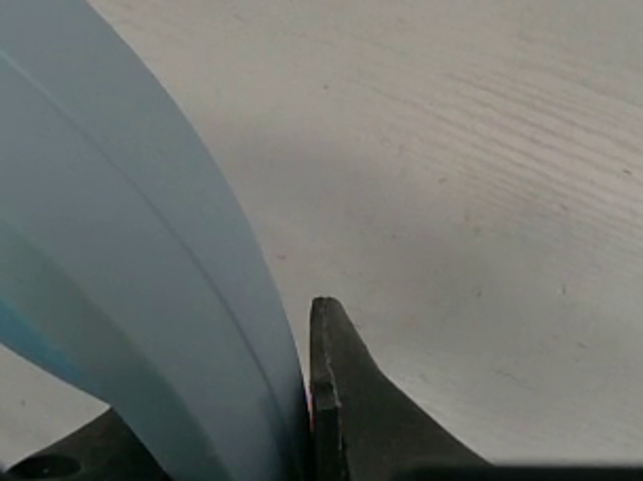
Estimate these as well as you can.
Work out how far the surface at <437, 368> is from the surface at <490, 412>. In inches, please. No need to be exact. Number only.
1
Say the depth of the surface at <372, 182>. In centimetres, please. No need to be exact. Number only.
32
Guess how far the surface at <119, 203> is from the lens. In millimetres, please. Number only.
71
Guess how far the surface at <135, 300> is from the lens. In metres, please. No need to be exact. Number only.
0.07
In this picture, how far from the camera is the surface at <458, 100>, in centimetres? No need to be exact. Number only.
31
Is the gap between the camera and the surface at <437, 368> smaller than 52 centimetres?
yes
